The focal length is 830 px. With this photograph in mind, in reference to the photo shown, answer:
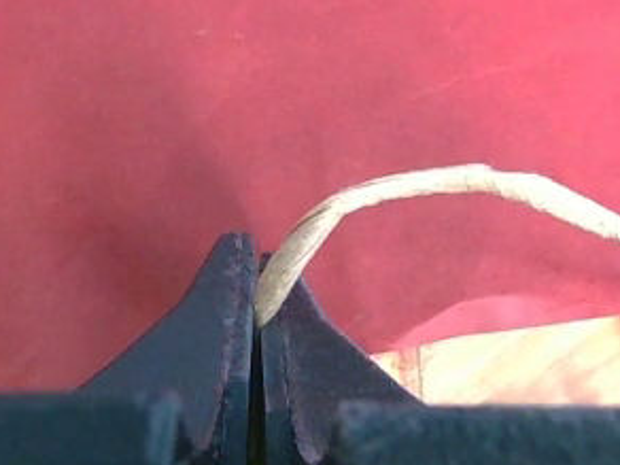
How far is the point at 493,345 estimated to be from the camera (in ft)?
1.341

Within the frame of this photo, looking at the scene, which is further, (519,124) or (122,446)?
(519,124)

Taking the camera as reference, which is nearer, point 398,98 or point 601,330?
point 398,98

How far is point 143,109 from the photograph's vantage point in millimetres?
183

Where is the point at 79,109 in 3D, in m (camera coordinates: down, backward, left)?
(-0.028, -0.182, 0.052)

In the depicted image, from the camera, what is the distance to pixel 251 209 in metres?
0.182

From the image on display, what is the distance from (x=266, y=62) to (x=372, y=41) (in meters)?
0.026

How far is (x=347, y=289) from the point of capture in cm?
18.2

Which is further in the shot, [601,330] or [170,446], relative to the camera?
[601,330]

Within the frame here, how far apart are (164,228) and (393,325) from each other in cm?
5.4

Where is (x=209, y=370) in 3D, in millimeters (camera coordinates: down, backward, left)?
(14, -88, 11)

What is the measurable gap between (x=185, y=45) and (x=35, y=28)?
0.035 m

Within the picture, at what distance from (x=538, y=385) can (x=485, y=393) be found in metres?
0.032

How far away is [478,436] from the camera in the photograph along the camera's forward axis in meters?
0.035

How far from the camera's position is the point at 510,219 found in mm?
191

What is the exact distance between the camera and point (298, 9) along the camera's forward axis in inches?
7.52

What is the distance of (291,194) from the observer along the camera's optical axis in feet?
0.603
